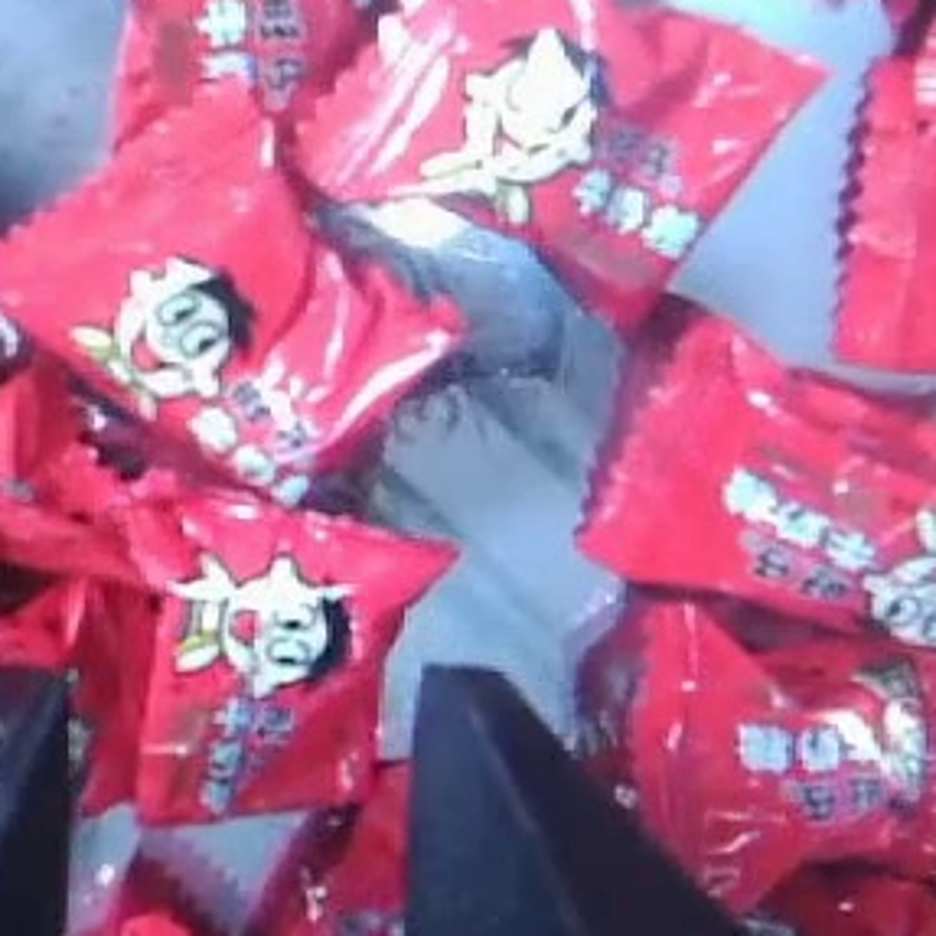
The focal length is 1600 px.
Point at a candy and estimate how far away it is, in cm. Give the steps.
Pixel: (595, 125)
Endpoints: (384, 17), (713, 216)
Span in pixels = √((713 − 384)² + (216 − 17)²) = 385 px
Physical span ≈ 3.4 cm
Distance = focal length × physical span / span in pixels = 1600 × 3.4 / 385 = 14.1 cm
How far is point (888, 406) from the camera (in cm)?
15.8
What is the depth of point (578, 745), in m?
0.168
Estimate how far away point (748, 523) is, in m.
0.151
